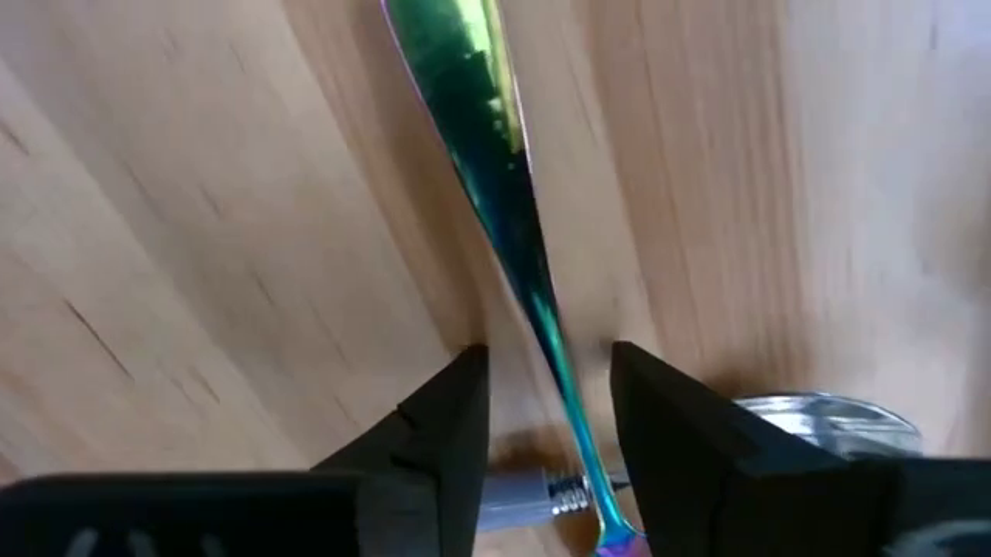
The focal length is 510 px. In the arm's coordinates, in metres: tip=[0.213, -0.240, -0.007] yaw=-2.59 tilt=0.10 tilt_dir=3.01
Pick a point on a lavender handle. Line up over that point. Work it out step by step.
Lavender handle: pixel (519, 500)
Going straight down, the gripper lands at: (553, 365)
Offset right in the image ≈ -0.006 m
Offset up in the image ≈ -0.042 m
Image right, in the arm's axes = (cos(yaw), sin(yaw)) = (cos(-2.59), sin(-2.59)) = (-0.852, -0.524)
Image up, in the arm's axes = (-sin(yaw), cos(yaw)) = (0.524, -0.852)
Move = offset right × image right + offset up × image up = -0.006 × (-0.852, -0.524) + (-0.042) × (0.524, -0.852) = (-0.017, 0.039) m
New position = tip + move = (0.213, -0.240) + (-0.017, 0.039) = (0.196, -0.201) m
Length of the move = √((-0.017)² + 0.039²) = 0.043 m
Lined up before moving (within 0.02 m)? 0.043 ≥ 0.02, so no
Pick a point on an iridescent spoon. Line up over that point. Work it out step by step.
Iridescent spoon: pixel (499, 186)
Going straight down, the gripper lands at: (553, 365)
Offset right in the image ≈ -0.012 m
Offset up in the image ≈ 0.040 m
Image right, in the arm's axes = (cos(yaw), sin(yaw)) = (cos(-2.59), sin(-2.59)) = (-0.852, -0.524)
Image up, in the arm's axes = (-sin(yaw), cos(yaw)) = (0.524, -0.852)
Move = offset right × image right + offset up × image up = -0.012 × (-0.852, -0.524) + 0.040 × (0.524, -0.852) = (0.031, -0.028) m
New position = tip + move = (0.213, -0.240) + (0.031, -0.028) = (0.244, -0.268) m
Length of the move = √(0.031² + (-0.028)²) = 0.042 m
Lined up before moving (within 0.02 m)? 0.042 ≥ 0.02, so no
